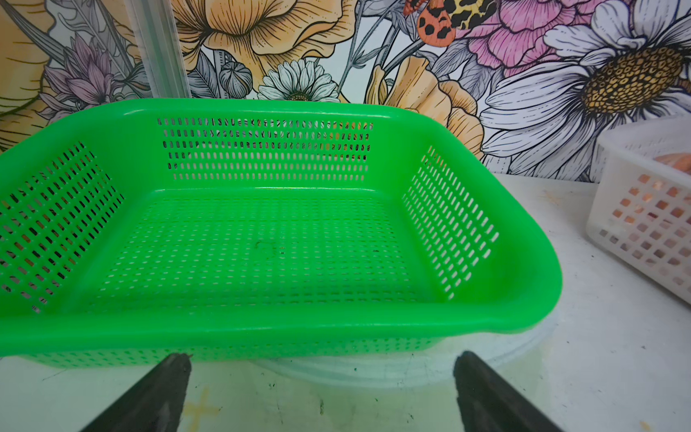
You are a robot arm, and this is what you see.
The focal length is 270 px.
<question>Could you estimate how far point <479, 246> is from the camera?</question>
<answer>Depth: 21 cm.</answer>
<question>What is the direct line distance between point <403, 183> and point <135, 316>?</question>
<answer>About 28 cm apart.</answer>
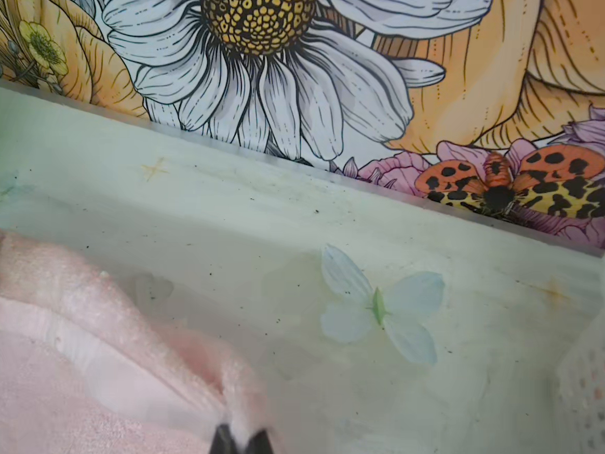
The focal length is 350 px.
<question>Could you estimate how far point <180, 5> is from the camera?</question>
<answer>Depth: 32 cm.</answer>
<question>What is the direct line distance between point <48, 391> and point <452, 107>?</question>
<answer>About 38 cm apart.</answer>
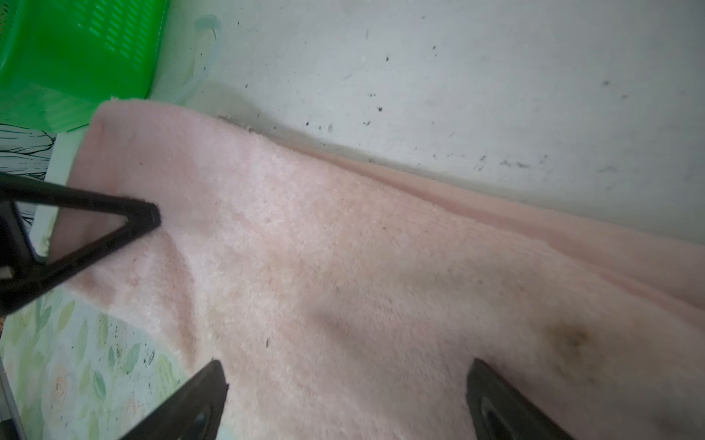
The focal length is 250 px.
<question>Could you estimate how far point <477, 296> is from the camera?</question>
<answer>Depth: 10 cm.</answer>
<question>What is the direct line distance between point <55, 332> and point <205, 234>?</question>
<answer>About 36 cm apart.</answer>
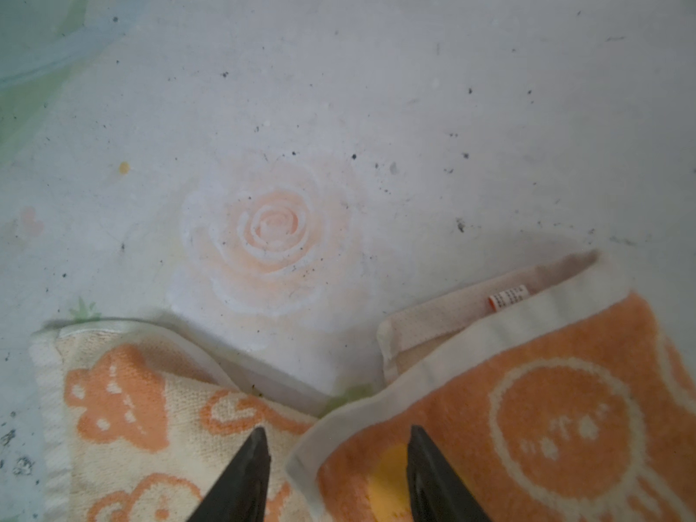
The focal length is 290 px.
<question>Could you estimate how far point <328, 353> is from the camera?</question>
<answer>Depth: 13 cm.</answer>
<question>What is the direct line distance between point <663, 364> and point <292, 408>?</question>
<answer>About 14 cm apart.</answer>
